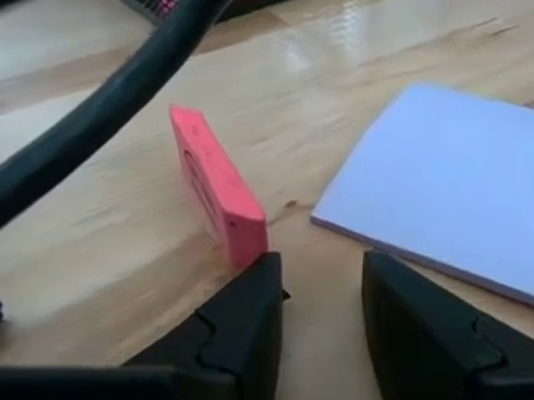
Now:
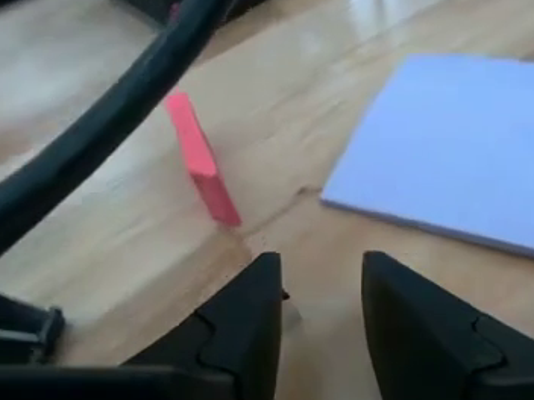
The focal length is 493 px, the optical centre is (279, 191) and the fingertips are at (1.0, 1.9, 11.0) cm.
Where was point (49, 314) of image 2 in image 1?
out of view
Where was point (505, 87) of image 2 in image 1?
[511, 130]
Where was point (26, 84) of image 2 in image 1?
out of view
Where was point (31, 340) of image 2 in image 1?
out of view
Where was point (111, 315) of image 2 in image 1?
[62, 315]
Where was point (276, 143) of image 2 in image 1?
[265, 151]
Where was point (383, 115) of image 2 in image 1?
[383, 139]
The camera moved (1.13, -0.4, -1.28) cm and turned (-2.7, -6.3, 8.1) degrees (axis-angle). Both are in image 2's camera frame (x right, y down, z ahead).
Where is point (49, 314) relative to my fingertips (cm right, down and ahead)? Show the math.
In image 1: out of view, so can't triangulate
Estimated depth: about 12.4 cm
Right of the camera = (x - centre x) * depth / focal length = (49 - 279) * 12.4 / 493 = -5.8 cm
Down from the camera = (y - centre y) * depth / focal length = (314 - 191) * 12.4 / 493 = 3.1 cm
From the fingertips = (right, down, depth) - fingertips = (-5.8, 3.1, 12.4) - (1.0, 1.9, 11.0) = (-6.8, 1.2, 1.4) cm
Between the fingers? no
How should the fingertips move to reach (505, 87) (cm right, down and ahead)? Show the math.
In image 1: (511, 130)
Lens distortion: small
Corrected for the turn = (511, 130) rotated by (2.7, 6.3, -8.1) degrees = (570, 63)
Parallax in x = 570 - 505 = 65 px
Pixels from centre = 570 - 279 = 291 px
Depth = (focal length * move right - pixels from centre * move ahead) / parallax = (493 * 1.13 - 291 * (-1.28)) / 65 = (557.09 - (-372.48)) / 65 = 929.57 / 65 = 14.3 cm
Right of the camera = (x - centre x) * depth / focal length = (505 - 279) * 14.3 / 493 = 6.6 cm
Down from the camera = (y - centre y) * depth / focal length = (87 - 191) * 14.3 / 493 = -3.0 cm
From the fingertips = (right, down, depth) - fingertips = (6.6, -3.0, 14.3) - (1.0, 1.9, 11.0) = (5.6, -4.9, 3.3) cm
Between the fingers? no
